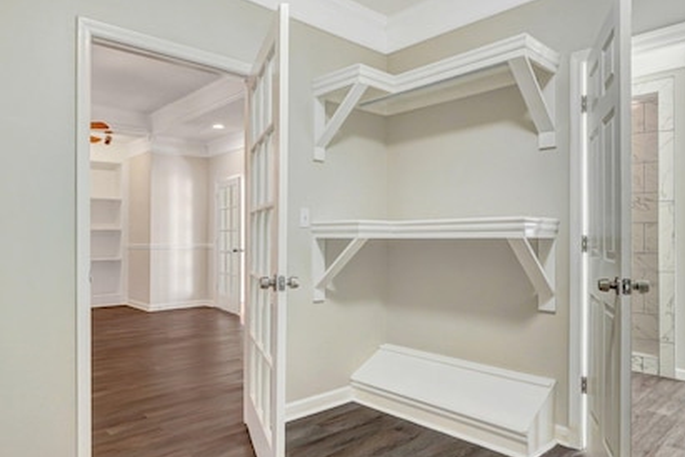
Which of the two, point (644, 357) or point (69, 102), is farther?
point (644, 357)

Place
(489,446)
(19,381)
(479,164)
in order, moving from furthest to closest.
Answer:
(479,164)
(489,446)
(19,381)

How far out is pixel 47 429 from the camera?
74.4 inches

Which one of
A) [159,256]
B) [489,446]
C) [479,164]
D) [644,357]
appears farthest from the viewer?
[159,256]

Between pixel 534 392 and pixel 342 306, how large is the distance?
1188mm

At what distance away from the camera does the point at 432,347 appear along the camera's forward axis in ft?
10.2

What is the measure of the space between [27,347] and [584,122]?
2.73m

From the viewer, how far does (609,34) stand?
6.40 ft

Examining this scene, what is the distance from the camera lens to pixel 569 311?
8.29 feet

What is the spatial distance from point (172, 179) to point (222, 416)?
5134mm

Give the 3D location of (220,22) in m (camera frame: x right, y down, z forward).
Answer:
(-0.65, -1.09, 2.52)

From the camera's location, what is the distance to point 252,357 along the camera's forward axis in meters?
2.52

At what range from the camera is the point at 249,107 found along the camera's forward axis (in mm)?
2699

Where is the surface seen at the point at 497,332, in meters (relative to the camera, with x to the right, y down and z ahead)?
(0.87, 0.60, 2.81)

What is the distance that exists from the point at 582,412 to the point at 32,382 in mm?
2535

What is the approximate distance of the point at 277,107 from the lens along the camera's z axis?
1.90 m

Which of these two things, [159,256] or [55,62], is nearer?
[55,62]

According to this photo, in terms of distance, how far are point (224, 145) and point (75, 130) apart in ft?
17.3

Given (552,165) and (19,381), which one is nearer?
(19,381)

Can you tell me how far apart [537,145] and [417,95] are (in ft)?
2.48

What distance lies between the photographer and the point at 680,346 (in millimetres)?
3851

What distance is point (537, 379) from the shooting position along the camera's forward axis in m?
2.62

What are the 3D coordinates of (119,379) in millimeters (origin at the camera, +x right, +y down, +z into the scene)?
(-1695, 1141, 3493)
